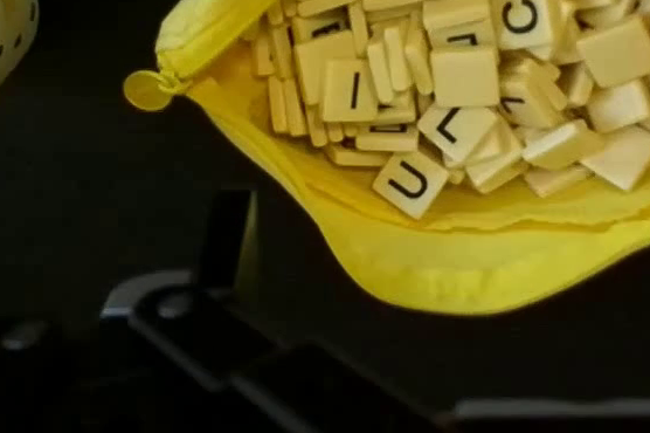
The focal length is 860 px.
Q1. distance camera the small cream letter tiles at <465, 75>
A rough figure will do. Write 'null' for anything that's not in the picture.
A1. 10 in.

